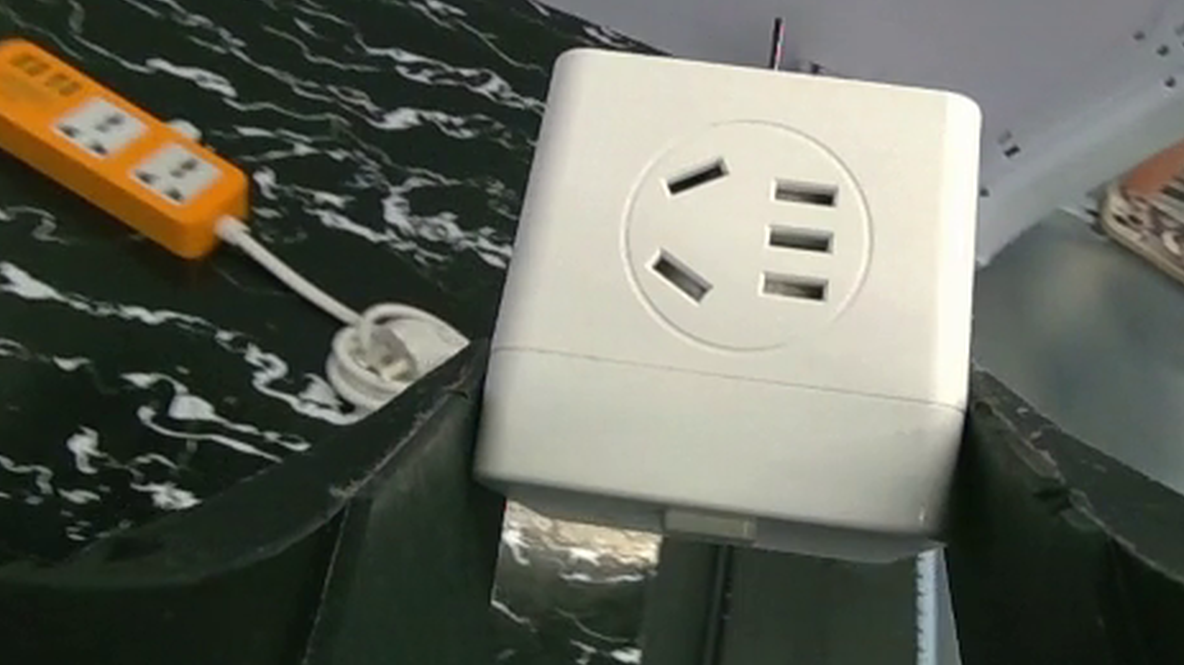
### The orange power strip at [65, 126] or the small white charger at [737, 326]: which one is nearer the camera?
small white charger

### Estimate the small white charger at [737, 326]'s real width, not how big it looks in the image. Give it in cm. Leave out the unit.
5.6

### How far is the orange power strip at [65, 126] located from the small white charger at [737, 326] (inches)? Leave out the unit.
22.1

